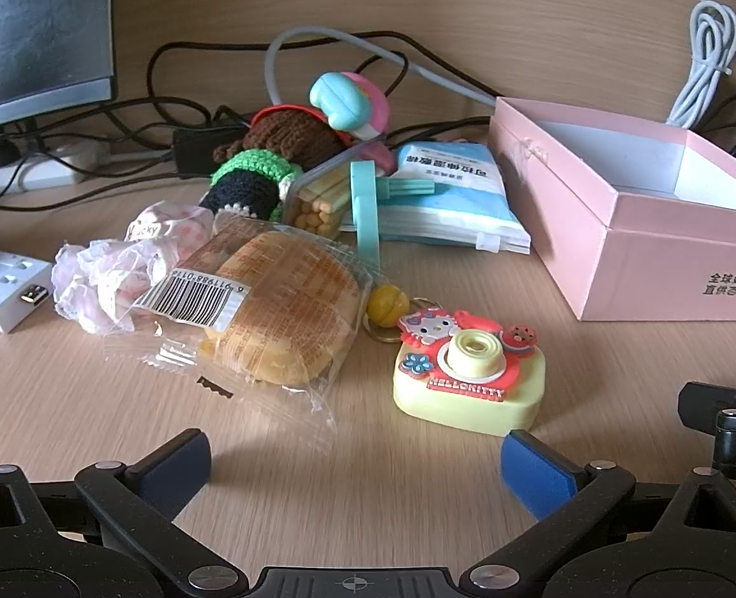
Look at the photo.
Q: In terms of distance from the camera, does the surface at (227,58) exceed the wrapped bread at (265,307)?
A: Yes.
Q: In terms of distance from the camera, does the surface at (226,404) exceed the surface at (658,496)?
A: Yes.
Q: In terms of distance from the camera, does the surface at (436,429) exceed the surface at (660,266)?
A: No.
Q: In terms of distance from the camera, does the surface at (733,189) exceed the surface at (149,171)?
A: No.
